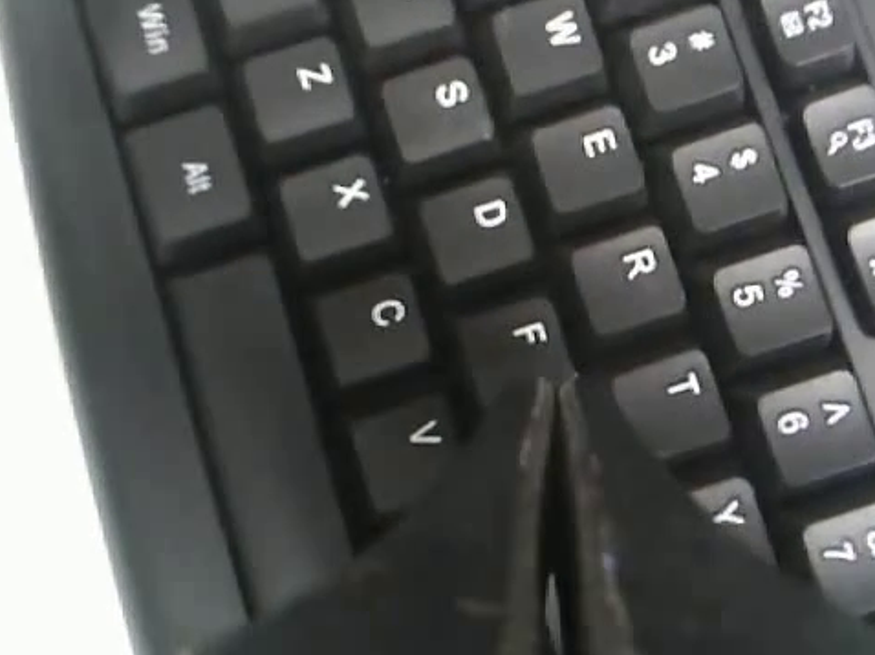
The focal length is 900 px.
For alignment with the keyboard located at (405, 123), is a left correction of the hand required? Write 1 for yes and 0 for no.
1
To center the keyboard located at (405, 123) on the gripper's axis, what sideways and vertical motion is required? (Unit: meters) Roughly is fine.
0.02 left, 0.04 up
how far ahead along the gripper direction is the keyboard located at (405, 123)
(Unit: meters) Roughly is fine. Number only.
0.03
